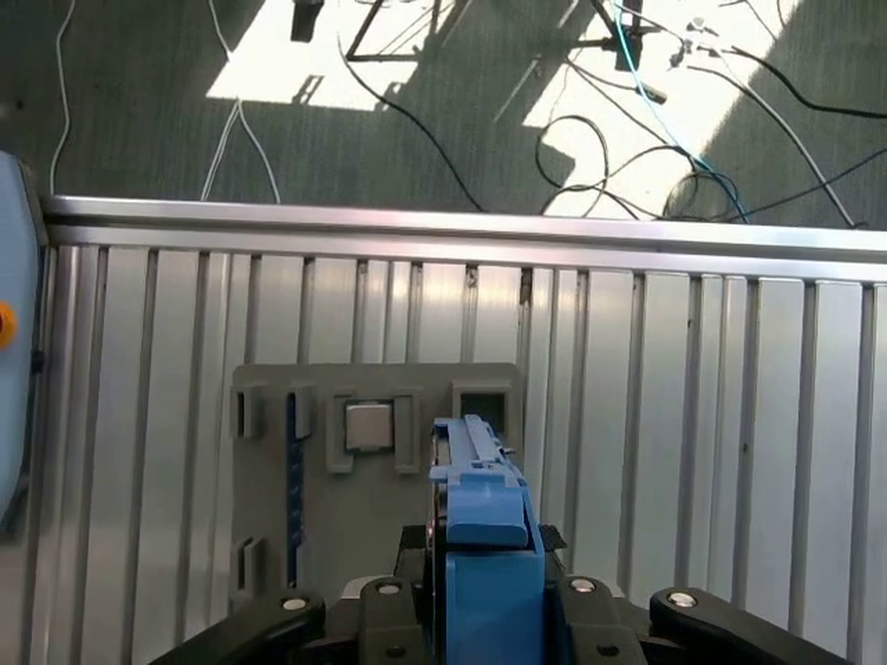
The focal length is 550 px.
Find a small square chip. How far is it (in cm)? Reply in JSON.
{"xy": [366, 427], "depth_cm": 38.1}
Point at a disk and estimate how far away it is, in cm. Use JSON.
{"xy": [485, 513], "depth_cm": 12.5}
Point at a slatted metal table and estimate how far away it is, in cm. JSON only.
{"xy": [693, 416], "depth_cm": 39.0}
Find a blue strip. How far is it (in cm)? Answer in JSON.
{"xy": [294, 471], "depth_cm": 37.8}
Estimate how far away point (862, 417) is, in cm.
38.3
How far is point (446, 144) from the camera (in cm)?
124.7
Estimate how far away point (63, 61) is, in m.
1.303
